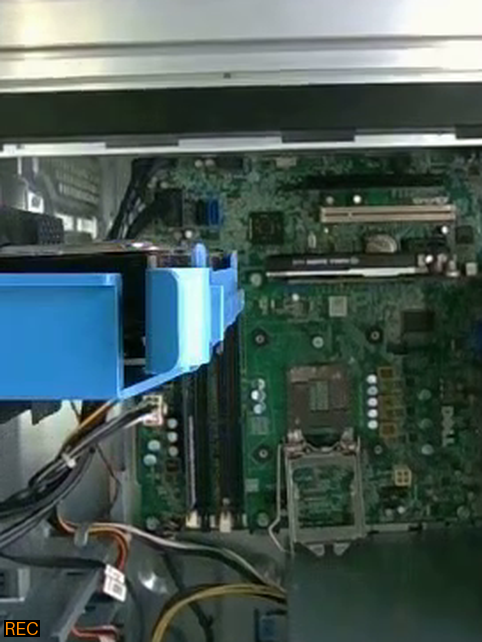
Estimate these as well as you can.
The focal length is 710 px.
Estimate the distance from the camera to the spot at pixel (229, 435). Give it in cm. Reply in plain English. In camera coordinates, the spot at pixel (229, 435) has a depth of 46.0 centimeters.
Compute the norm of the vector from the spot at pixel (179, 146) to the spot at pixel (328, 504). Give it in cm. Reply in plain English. From the spot at pixel (179, 146) to the spot at pixel (328, 504) it is 26.7 centimeters.
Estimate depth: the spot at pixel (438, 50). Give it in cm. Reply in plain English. Relative to the camera, the spot at pixel (438, 50) sits at a depth of 45.7 centimeters.
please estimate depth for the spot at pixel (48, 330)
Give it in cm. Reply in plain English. From the look of it, the spot at pixel (48, 330) is 11.4 centimeters from the camera.
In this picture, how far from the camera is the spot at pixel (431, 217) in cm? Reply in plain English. The z-distance from the camera to the spot at pixel (431, 217) is 43.4 centimeters.
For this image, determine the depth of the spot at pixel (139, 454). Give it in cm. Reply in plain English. The depth of the spot at pixel (139, 454) is 47.2 centimeters.
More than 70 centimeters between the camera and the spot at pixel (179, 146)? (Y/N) N
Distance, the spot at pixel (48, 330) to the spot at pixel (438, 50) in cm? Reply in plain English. The real-world distance between the spot at pixel (48, 330) and the spot at pixel (438, 50) is approximately 42.3 centimeters.
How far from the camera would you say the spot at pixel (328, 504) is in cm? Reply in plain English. In this image, the depth of the spot at pixel (328, 504) is roughly 46.6 centimeters.
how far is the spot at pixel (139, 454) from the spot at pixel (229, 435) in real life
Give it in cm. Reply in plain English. The 3D distance between the spot at pixel (229, 435) and the spot at pixel (139, 454) comes to 6.1 centimeters.
